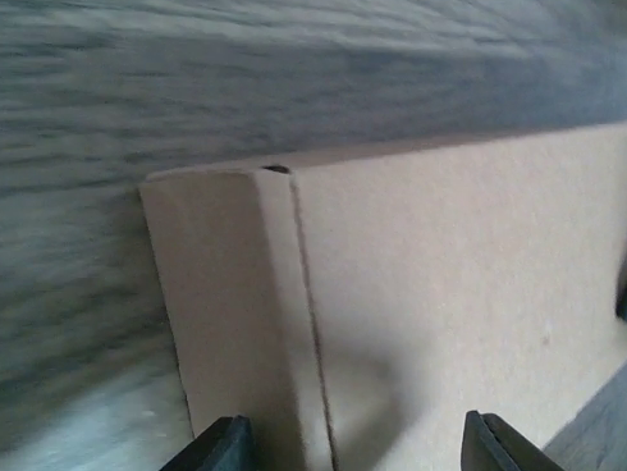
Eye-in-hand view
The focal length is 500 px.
pixel (563, 14) distance from pixel (81, 127) (cm): 23.5
z offset pixel (563, 14) from pixel (515, 150) (cm): 12.2
nearest to cam (pixel (622, 96)|pixel (379, 279)): pixel (379, 279)
pixel (200, 280) distance from viewpoint (cm): 10.1
distance between pixel (379, 279) and pixel (200, 280) (cm): 3.6
estimated 3D distance, pixel (515, 150) to pixel (351, 347) (cm): 6.8
pixel (351, 347) z-depth (cm): 8.8
